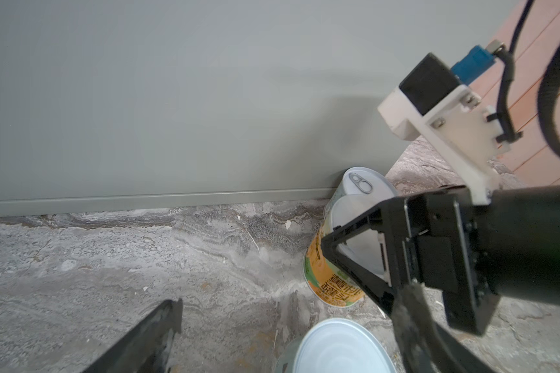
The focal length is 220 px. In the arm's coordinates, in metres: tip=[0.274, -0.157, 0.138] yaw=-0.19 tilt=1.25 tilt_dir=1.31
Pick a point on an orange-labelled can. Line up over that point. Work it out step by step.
Orange-labelled can: at (326, 287)
Where the gripper would land: (247, 362)
Gap right in the picture: about 0.070 m
Gap up in the picture: about 0.053 m
Picture right, in the arm's axes = (cos(yaw), sin(yaw)) = (cos(-0.19), sin(-0.19)) = (0.982, -0.189)
Picture up, in the arm's axes = (-sin(yaw), cos(yaw)) = (0.189, 0.982)
Move = gap right * picture right + gap up * picture up = 0.070 * (0.982, -0.189) + 0.053 * (0.189, 0.982) = (0.079, 0.039) m
Target = tip + move = (0.274, -0.157) + (0.079, 0.039) = (0.353, -0.118) m
Distance to move = sqrt(0.079^2 + 0.039^2) = 0.088 m
Lined up before moving (within 0.02 m)? 0.088 >= 0.02, so no
